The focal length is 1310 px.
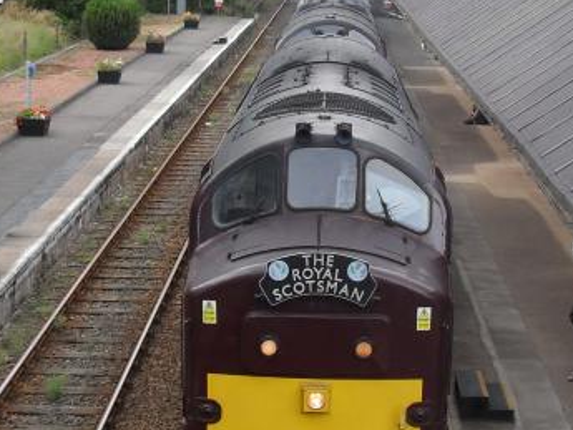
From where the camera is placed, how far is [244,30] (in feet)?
174

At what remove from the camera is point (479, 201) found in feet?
77.2

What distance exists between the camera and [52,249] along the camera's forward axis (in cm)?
1915

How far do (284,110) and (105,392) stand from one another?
13.6 feet

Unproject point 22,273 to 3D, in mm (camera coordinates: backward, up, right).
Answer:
(-17415, -769, -3471)

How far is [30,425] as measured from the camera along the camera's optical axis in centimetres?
1333

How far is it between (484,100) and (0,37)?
95.3 feet

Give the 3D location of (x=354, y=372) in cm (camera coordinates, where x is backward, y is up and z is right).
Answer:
(-943, -114, 49)

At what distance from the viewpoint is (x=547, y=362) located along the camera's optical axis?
15030 millimetres

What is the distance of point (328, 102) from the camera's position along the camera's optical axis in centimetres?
1214

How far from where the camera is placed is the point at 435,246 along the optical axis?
10.2 metres

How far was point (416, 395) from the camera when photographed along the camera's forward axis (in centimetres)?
952

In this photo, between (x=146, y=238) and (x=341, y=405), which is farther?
(x=146, y=238)

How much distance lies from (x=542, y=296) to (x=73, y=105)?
17454 millimetres

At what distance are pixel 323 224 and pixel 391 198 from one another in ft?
2.42

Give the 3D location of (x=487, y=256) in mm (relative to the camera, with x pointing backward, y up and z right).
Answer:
(-19771, -633, 3064)

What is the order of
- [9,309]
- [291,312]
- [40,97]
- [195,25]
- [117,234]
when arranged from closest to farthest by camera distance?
1. [291,312]
2. [9,309]
3. [117,234]
4. [40,97]
5. [195,25]

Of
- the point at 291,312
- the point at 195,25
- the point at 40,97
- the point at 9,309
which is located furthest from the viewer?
the point at 195,25

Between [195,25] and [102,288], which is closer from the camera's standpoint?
[102,288]

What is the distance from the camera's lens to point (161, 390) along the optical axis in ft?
46.7

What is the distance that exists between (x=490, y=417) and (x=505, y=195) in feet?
37.8

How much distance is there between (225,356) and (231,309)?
351 mm

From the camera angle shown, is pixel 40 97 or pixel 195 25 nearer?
pixel 40 97
